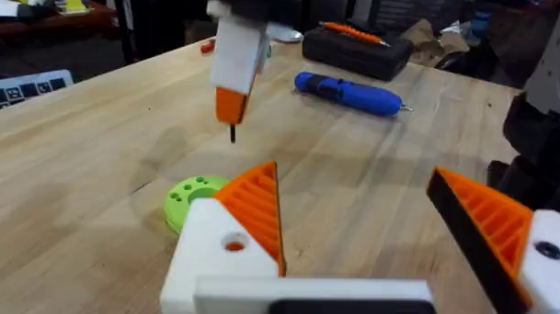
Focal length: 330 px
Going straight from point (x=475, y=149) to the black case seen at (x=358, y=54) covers 33.1 centimeters.
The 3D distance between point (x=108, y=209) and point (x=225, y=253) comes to 29.2 centimeters.
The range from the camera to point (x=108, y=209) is 37.7 centimeters.
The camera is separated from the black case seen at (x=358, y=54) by 76.1 centimeters.
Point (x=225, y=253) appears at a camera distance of 14.2 centimeters.
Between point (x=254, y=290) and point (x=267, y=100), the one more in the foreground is point (x=254, y=290).
